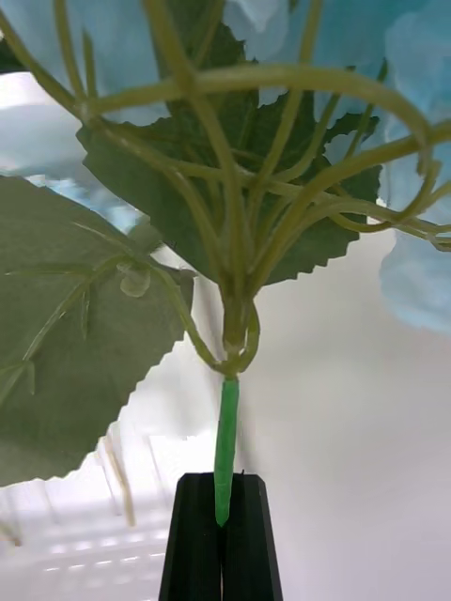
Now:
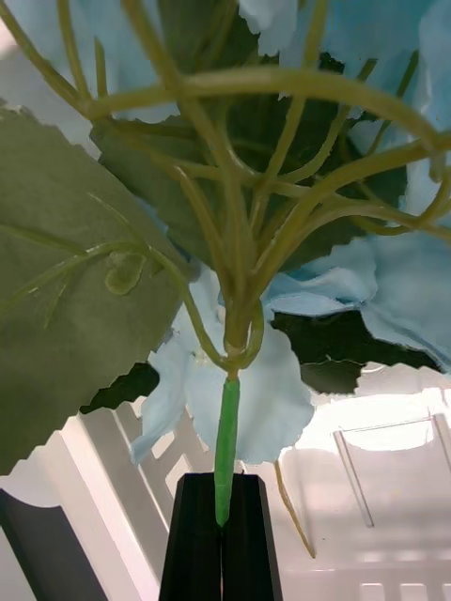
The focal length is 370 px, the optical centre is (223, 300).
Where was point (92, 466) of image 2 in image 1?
out of view
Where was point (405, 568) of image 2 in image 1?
[77, 555]
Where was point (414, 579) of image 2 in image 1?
[79, 562]
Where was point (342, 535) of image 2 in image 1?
[39, 533]
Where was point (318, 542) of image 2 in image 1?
[22, 540]
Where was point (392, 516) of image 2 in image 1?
[71, 515]
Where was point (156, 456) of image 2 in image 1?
out of view
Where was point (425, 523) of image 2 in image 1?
[92, 520]
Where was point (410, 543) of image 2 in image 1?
[83, 535]
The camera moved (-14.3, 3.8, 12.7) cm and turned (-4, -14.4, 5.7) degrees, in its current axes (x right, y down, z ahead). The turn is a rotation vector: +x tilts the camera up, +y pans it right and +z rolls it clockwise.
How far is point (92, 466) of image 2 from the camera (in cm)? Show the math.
In image 1: out of view, so can't triangulate
Estimated depth ≈ 17.1 cm
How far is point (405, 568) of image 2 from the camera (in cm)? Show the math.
In image 1: (77, 555)
Lens distortion: too large to triangulate
Estimated depth ≈ 24.2 cm
